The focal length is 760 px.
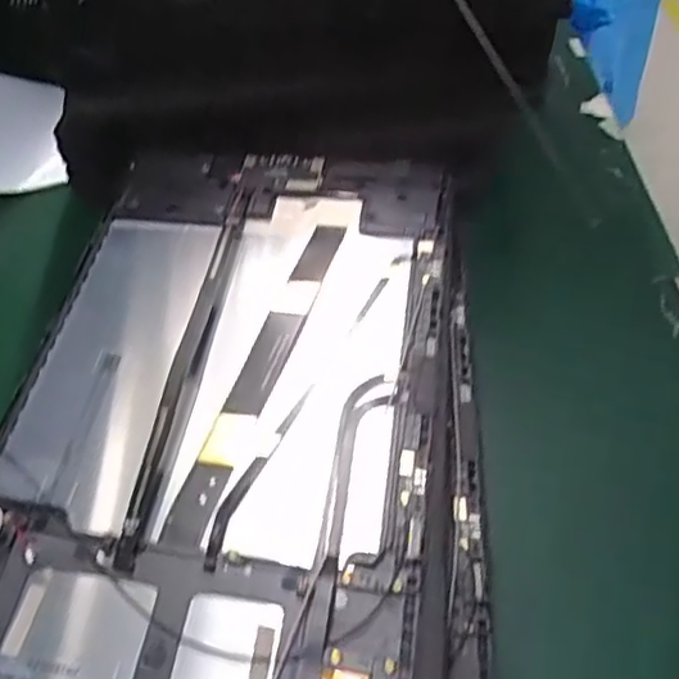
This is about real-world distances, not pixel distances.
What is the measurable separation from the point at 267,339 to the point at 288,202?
7.4 cm

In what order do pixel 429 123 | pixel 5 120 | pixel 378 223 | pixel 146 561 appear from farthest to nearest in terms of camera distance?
pixel 5 120 > pixel 429 123 > pixel 378 223 > pixel 146 561

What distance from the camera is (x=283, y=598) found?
0.747 ft

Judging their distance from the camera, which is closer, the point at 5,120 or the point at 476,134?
the point at 476,134

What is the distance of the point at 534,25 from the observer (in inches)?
13.62

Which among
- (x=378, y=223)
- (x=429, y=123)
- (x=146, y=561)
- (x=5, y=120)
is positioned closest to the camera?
(x=146, y=561)

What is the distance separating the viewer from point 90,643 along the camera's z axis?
0.736 feet

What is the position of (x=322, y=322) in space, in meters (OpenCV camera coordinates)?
(-0.007, -0.007, 0.289)

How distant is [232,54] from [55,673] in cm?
26.3

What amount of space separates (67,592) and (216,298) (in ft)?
0.38

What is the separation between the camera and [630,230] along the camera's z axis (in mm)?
403

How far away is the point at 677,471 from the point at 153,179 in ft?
0.89

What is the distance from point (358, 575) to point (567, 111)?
13.45 inches

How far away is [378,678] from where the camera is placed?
0.21 meters

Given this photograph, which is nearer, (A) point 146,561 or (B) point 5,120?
(A) point 146,561

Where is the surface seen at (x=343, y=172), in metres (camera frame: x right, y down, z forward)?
(0.002, -0.074, 0.331)

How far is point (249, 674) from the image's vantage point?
217mm

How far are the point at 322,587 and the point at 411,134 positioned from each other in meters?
0.23

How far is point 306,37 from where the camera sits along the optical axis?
336mm

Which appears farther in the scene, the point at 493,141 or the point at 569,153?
the point at 569,153

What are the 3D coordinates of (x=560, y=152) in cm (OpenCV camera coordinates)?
(12.6, -10.8, 43.4)

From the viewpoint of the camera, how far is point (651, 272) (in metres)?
0.39

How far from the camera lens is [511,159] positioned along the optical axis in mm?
388
